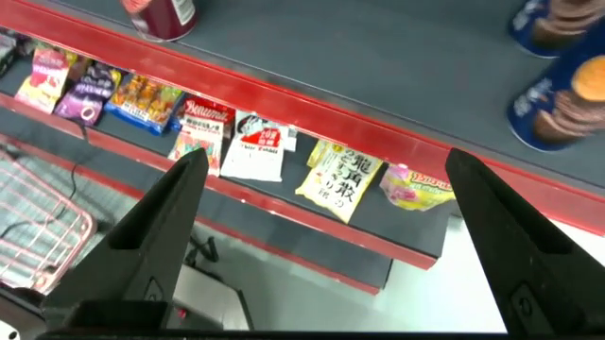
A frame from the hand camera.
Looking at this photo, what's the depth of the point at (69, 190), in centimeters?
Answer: I'd say 125.6 centimeters.
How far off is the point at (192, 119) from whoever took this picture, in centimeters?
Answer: 73.0 centimeters or so.
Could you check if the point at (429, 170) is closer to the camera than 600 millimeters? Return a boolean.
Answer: True
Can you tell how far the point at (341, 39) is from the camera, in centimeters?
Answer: Looks like 32.7 centimeters.
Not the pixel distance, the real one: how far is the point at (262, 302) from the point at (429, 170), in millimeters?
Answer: My estimate is 977 millimeters.
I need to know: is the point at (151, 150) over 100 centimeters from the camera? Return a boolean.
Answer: False
